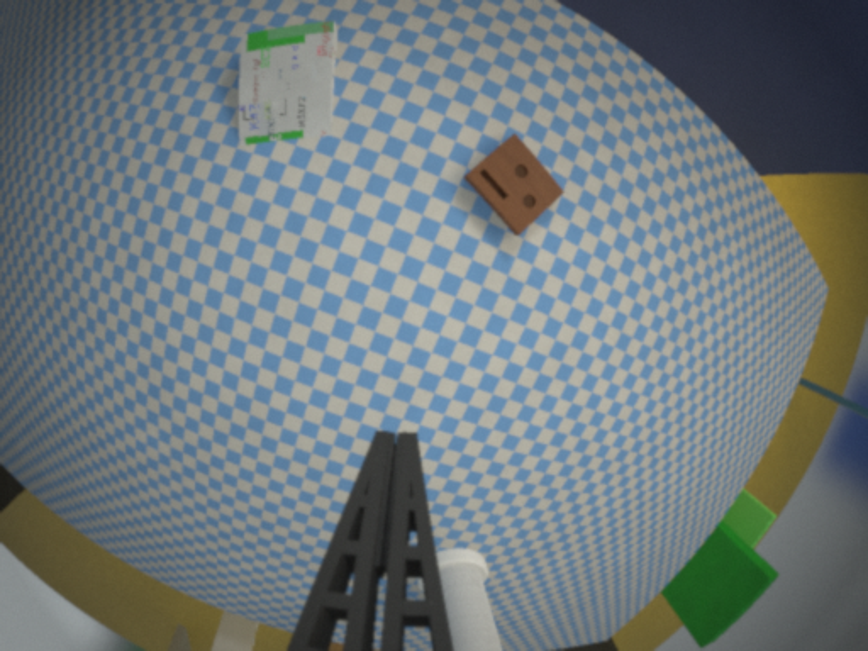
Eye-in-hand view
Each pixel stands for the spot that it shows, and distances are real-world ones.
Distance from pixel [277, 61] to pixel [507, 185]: 0.223 m
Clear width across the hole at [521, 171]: 0.012 m
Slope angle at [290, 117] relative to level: 13°
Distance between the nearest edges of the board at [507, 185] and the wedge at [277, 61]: 0.115 m
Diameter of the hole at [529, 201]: 0.012 m
